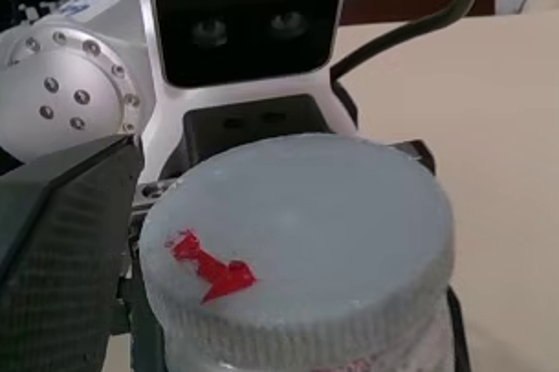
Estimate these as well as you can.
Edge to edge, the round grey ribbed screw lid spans 43 mm.
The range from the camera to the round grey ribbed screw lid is 102 mm.
